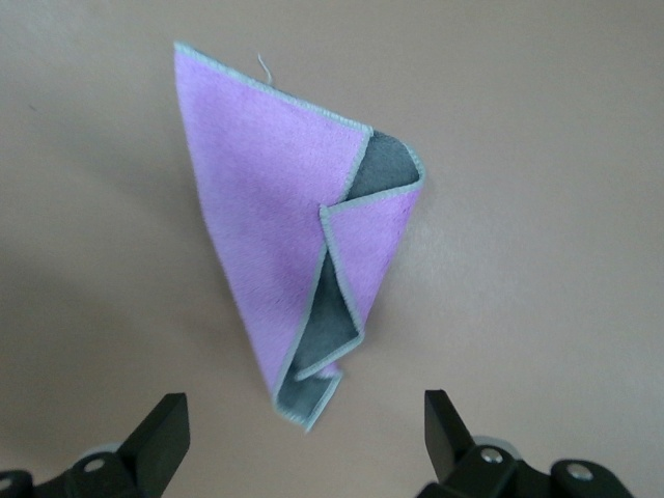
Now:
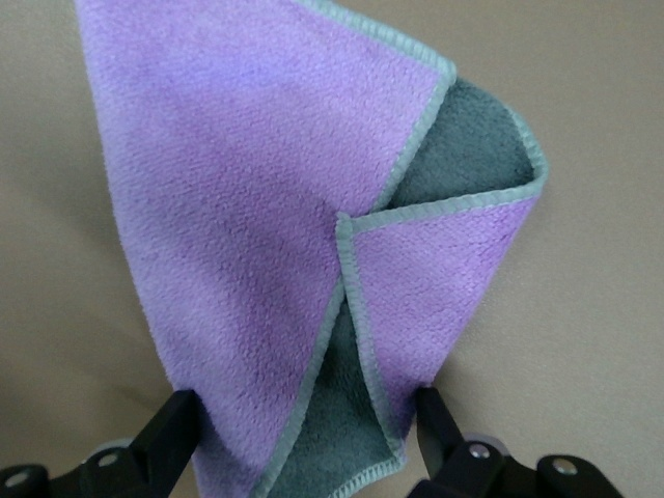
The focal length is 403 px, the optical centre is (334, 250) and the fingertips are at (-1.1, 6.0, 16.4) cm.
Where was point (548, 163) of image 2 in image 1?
[426, 171]
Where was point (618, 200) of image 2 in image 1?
[470, 184]
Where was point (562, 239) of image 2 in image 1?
[441, 208]
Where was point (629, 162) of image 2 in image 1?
[474, 164]
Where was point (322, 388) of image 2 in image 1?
[319, 299]
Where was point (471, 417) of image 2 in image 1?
[400, 314]
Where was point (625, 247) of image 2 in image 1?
[476, 209]
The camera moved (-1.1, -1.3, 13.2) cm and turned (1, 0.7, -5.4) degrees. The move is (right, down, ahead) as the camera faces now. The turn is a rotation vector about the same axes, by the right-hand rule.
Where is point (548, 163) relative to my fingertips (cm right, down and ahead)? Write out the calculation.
Same point in image 1: (426, 171)
Lens distortion: small
Without the rotation = (426, 171) rotated by (-1, -0.7, 5.4) degrees = (427, 187)
Parallax in x = 427 - 548 = -121 px
Pixels from centre = 427 - 334 = 93 px
Depth = (focal length * move right - pixels from centre * move ahead) / parallax = (403 * (-1.1) - 93 * 13.2) / (-121) = (-443.3 - 1227.6) / (-121) = -1670.9 / (-121) = 13.8 cm
Right of the camera = (x - centre x) * depth / focal length = (548 - 334) * 13.8 / 403 = 7.3 cm
Down from the camera = (y - centre y) * depth / focal length = (163 - 250) * 13.8 / 403 = -3.0 cm
From the fingertips = (right, down, depth) - fingertips = (7.3, -3.0, 13.8) - (-1.1, 6.0, 16.4) = (8.4, -9.0, -2.6) cm
If I closed now, would that point be between the fingertips? no
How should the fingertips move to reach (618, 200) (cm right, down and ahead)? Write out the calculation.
Same point in image 1: (470, 184)
Lens distortion: small
Without the rotation = (470, 184) rotated by (-1, -0.7, 5.4) degrees = (469, 204)
Parallax in x = 469 - 618 = -149 px
Pixels from centre = 469 - 334 = 135 px
Depth = (focal length * move right - pixels from centre * move ahead) / parallax = (403 * (-1.1) - 135 * 13.2) / (-149) = (-443.3 - 1782) / (-149) = -2225.3 / (-149) = 14.9 cm
Right of the camera ≈ 10.7 cm
Down from the camera ≈ -1.9 cm
From the fingertips = (right, down, depth) - fingertips = (10.7, -1.9, 14.9) - (-1.1, 6.0, 16.4) = (11.8, -7.9, -1.5) cm
If I closed now, would that point be between the fingertips? no
